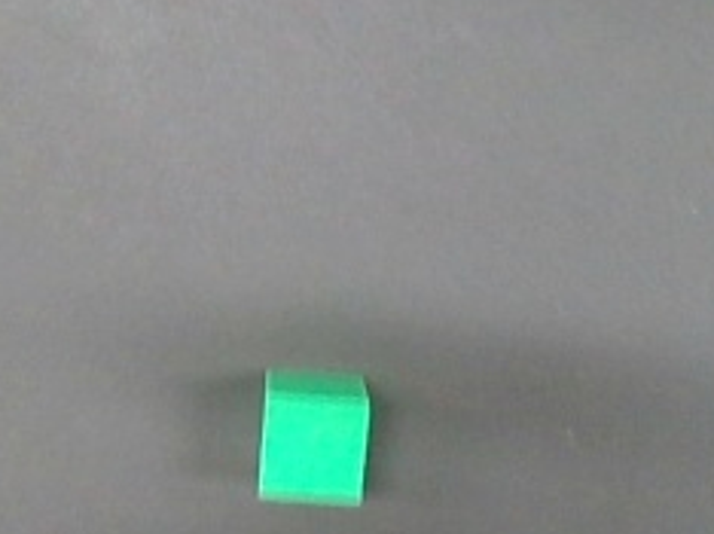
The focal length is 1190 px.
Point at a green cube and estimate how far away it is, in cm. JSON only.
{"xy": [315, 410], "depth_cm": 39.6}
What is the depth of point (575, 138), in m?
0.396
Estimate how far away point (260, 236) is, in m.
0.404
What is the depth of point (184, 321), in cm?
41.2
